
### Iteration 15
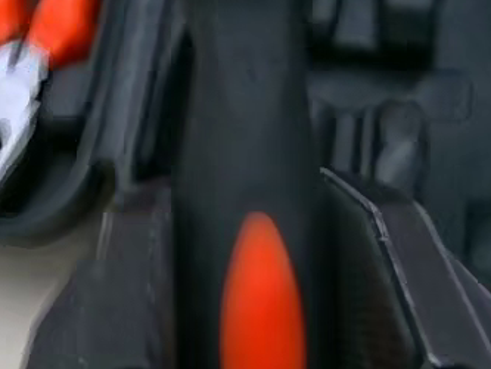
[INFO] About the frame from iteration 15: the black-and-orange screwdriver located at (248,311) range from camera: 7 cm
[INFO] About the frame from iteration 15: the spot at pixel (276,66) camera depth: 8 cm

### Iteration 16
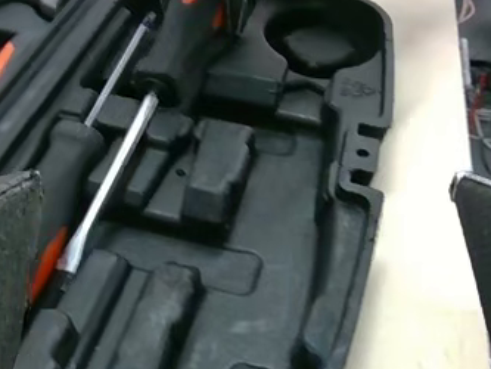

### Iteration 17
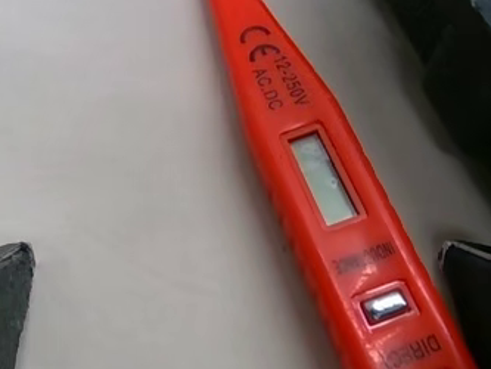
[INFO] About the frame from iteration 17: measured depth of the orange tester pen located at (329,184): 10 cm
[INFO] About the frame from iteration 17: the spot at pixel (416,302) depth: 9 cm
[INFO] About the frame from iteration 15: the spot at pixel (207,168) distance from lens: 8 cm
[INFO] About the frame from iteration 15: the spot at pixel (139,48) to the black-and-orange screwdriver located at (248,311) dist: 12 cm
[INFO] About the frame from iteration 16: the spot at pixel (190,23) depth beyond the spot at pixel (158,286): 6 cm
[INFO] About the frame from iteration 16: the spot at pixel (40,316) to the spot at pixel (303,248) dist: 10 cm
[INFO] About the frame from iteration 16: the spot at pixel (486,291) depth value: 9 cm
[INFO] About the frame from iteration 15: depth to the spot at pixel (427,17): 20 cm
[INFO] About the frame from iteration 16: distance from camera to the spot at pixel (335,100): 26 cm
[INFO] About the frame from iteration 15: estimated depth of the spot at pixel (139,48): 18 cm
